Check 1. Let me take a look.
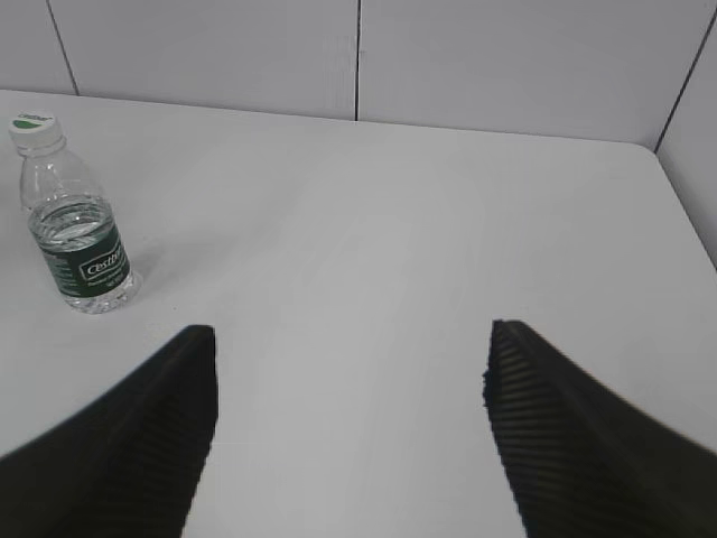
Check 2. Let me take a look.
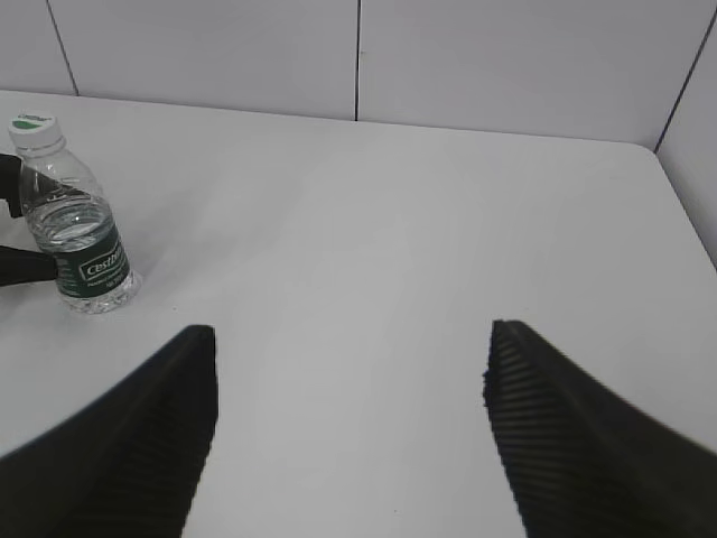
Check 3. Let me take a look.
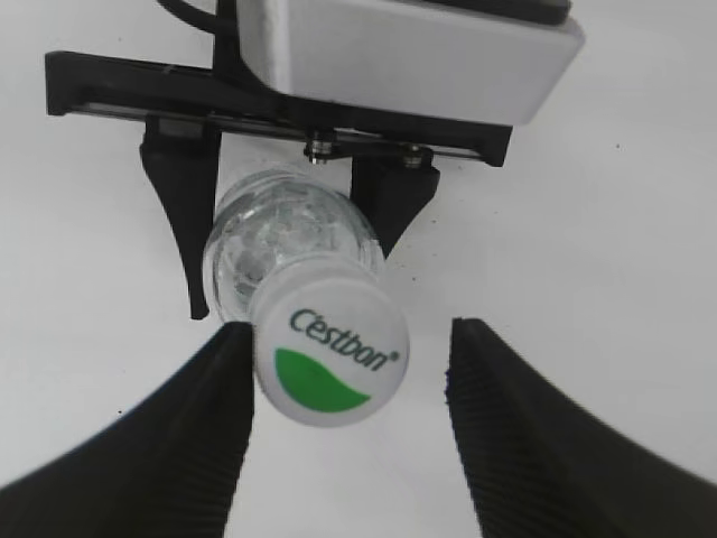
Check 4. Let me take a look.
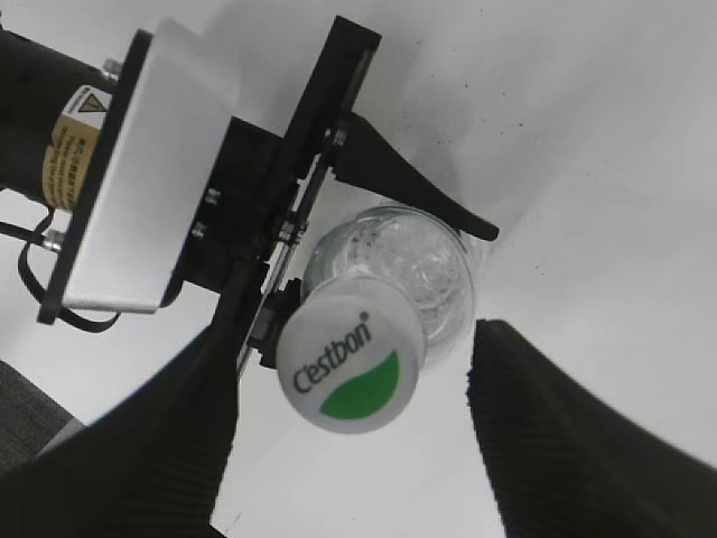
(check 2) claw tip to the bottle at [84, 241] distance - 37.7 cm
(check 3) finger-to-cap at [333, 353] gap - 2.5 cm
